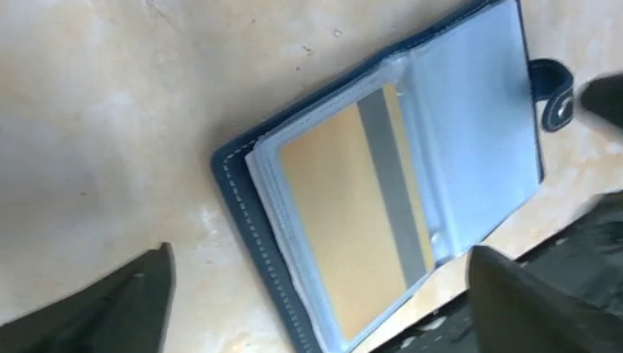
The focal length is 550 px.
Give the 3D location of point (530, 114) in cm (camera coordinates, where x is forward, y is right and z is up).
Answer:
(24.9, 10.0, 2.8)

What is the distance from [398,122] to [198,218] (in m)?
0.081

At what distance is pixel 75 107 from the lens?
147 millimetres

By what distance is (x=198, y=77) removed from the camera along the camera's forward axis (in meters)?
0.166

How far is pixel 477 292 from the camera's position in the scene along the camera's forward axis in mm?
136

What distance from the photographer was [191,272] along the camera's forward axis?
17.8cm

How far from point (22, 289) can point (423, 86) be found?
150 millimetres

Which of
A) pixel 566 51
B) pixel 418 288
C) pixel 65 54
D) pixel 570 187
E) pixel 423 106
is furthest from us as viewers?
pixel 570 187

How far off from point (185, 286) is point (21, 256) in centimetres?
5.0

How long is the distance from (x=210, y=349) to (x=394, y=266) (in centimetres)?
7.8

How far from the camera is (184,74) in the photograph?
164mm

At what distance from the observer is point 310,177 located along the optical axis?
185mm

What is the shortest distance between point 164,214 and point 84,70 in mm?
48

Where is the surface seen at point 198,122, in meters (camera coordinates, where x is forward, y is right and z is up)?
(0.169, -0.035, 0.016)

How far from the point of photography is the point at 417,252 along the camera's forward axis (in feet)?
0.742

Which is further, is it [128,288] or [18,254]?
[18,254]

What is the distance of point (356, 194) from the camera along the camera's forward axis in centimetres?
19.9

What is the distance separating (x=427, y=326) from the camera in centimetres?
25.6

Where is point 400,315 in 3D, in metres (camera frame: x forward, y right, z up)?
(0.244, 0.040, -0.062)

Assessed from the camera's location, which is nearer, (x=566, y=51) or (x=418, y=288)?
(x=418, y=288)

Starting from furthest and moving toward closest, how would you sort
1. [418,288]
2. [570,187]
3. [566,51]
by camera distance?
[570,187]
[566,51]
[418,288]

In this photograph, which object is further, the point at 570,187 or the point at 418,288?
the point at 570,187

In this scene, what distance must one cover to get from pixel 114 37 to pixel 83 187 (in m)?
0.042
